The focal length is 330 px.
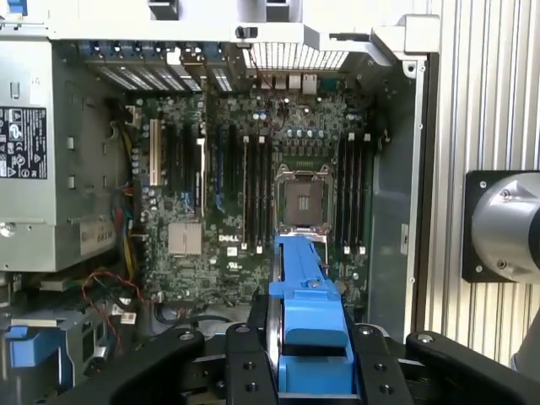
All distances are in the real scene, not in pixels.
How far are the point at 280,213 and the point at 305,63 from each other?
0.621ft

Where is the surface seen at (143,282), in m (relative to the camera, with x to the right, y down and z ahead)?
(-0.178, 0.108, 0.456)

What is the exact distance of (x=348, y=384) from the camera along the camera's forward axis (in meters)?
0.091

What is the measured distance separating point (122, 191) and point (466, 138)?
466mm

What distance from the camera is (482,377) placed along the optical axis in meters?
0.083

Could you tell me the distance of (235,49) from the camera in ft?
1.033

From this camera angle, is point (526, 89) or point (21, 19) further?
point (526, 89)

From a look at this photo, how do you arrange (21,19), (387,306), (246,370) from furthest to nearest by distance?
(387,306), (21,19), (246,370)

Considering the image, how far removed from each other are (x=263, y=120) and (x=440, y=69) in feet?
0.839

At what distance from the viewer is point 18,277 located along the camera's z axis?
1.111 feet

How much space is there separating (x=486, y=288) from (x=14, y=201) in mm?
596

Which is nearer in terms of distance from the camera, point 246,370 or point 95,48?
point 246,370

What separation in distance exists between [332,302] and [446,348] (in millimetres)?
35

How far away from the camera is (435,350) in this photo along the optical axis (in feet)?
0.310

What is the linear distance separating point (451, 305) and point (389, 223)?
0.676 ft

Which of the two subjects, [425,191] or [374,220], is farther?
[374,220]

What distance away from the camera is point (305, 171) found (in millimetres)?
438

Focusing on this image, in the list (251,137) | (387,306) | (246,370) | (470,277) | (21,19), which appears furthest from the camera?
(470,277)

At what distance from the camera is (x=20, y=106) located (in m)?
0.295

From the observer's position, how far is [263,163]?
0.442 meters

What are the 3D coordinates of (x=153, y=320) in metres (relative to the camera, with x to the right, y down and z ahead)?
(-0.170, 0.167, 0.474)

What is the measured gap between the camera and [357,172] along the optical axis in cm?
44.5

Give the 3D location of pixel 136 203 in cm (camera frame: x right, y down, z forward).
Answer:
(-18.2, -0.1, 44.2)
